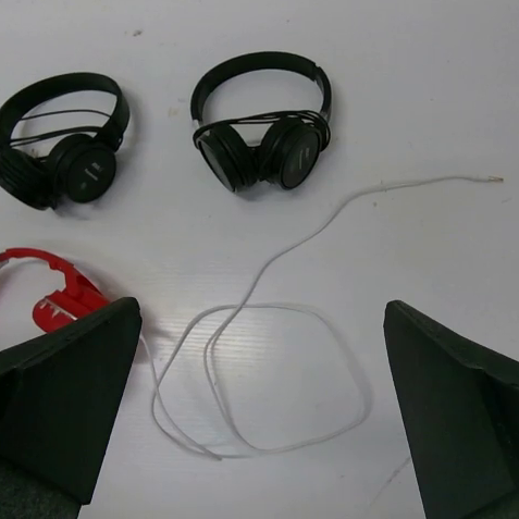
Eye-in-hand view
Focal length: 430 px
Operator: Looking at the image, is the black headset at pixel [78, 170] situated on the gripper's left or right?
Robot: left
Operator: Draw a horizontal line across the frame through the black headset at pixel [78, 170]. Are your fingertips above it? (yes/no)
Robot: no
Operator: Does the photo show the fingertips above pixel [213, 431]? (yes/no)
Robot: yes
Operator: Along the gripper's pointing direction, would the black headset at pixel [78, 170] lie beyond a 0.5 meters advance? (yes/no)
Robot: no
